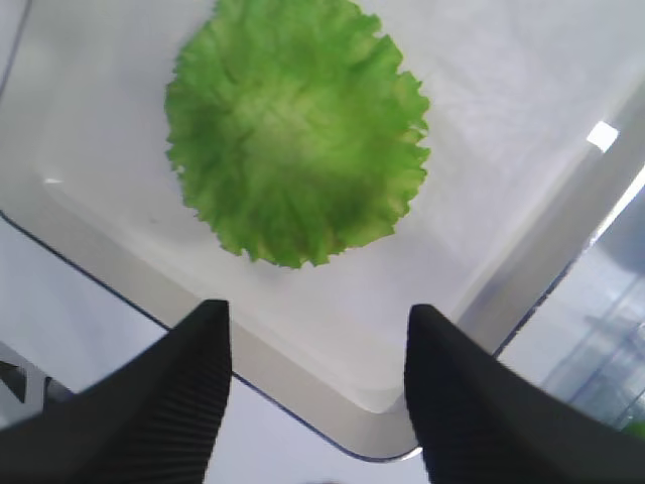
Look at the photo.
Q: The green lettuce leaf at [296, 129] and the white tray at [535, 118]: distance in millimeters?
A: Around 99 millimeters, point to point.
